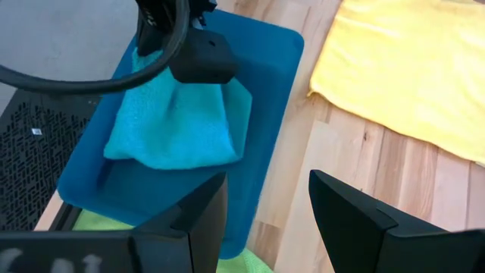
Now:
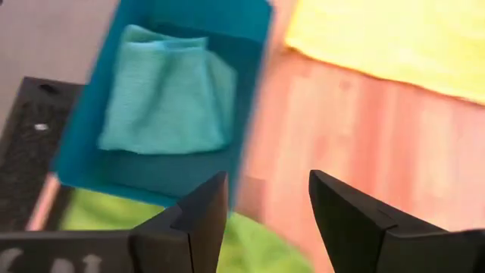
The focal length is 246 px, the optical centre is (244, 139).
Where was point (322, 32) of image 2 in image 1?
[346, 80]
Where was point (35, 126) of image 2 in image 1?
[32, 130]
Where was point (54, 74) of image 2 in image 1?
[54, 72]
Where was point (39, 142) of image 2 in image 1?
[35, 147]
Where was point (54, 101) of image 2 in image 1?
[55, 106]
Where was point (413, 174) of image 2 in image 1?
hidden
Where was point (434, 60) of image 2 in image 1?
[452, 121]
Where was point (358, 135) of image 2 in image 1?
[375, 189]
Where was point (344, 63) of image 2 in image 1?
[366, 114]
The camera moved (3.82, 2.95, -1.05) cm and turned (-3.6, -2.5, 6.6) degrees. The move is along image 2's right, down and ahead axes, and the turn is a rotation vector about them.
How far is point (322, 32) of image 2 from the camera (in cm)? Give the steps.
In image 1: (346, 80)
Lens distortion: small
With the camera's turn undone = (346, 80) rotated by (3.6, 2.5, -6.6) degrees = (352, 50)
Parallax in x = 352 − 322 = 30 px
Pixels from centre = 352 − 244 = 108 px
Depth = (focal length × move right − pixels from centre × move ahead) / parallax = (246 × 3.82 − 108 × (-1.05)) / 30 = (939.72 − (-113.4)) / 30 = 1053.12 / 30 = 35.1 cm
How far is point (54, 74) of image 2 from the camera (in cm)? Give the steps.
In image 1: (54, 72)
Lens distortion: small
With the camera's turn undone = (54, 72) rotated by (3.6, 2.5, -6.6) degrees = (61, 79)
Parallax in x = 61 − 54 = 7 px, too small to triangulate
Depth ≈ 123.0 cm
